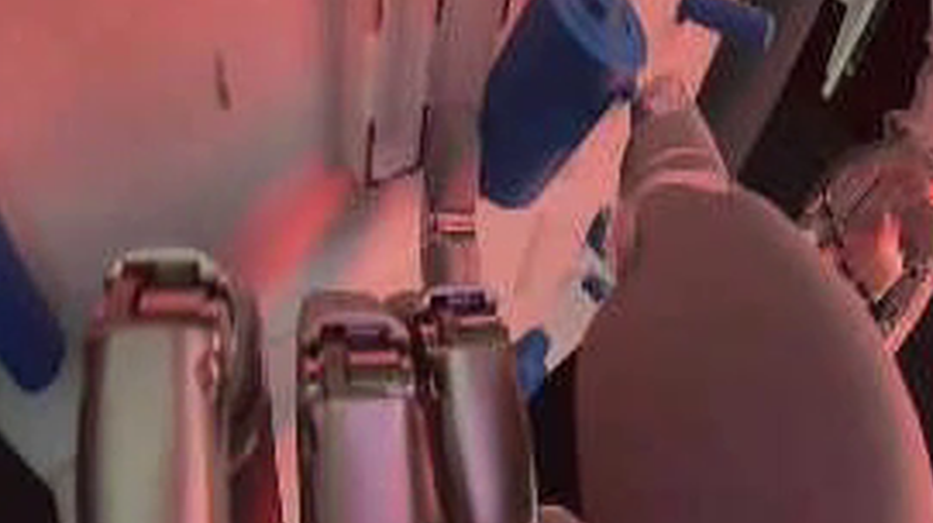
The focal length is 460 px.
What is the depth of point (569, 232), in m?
0.266
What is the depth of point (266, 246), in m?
0.116
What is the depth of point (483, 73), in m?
0.126
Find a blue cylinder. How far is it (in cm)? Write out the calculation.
Pixel: (556, 73)
Edge pixels: (496, 58), (607, 114)
Size in pixels = sqrt((607 - 496)^2 + (114 - 58)^2) = 124 px
True size ≈ 3.2 cm
Depth = focal length * true size / size in pixels = 460 * 3.2 / 124 = 11.9 cm
